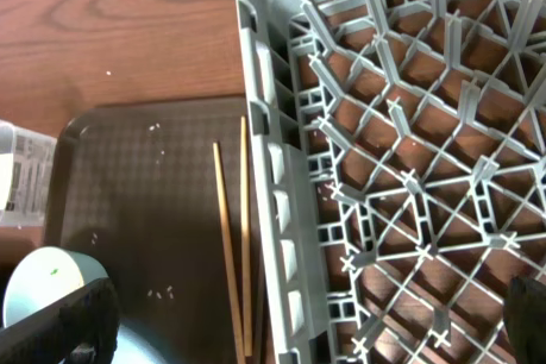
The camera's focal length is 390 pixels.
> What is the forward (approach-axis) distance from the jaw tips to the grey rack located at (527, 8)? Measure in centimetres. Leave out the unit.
22.4
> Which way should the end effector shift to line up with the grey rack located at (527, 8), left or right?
right
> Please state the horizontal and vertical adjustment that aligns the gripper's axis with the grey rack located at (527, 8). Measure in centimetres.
15.0 right, 6.1 up
